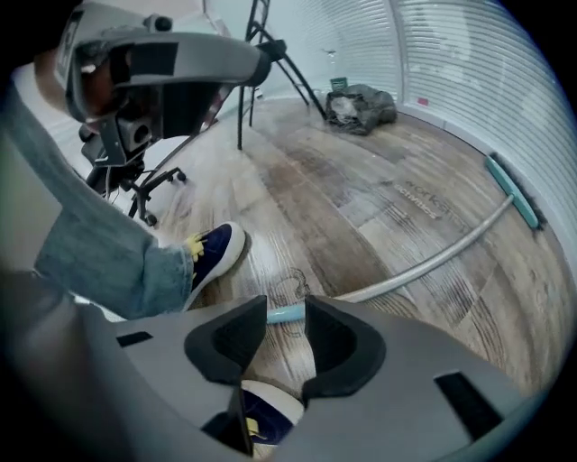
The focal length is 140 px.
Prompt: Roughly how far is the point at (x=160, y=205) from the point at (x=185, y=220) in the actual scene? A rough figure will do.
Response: Roughly 53 cm.

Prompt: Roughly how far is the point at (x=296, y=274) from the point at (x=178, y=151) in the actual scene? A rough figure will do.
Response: Roughly 336 cm.

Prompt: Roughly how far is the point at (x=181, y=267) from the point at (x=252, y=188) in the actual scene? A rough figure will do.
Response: Roughly 28 cm.

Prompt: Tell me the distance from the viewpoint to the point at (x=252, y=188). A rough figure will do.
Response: Roughly 39 cm.

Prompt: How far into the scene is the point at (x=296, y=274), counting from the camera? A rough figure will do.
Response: Roughly 22 cm.

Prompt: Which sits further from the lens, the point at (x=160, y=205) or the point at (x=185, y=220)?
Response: The point at (x=160, y=205).

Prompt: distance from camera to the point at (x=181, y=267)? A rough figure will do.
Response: Roughly 21 cm.

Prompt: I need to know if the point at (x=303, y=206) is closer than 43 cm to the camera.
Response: Yes.

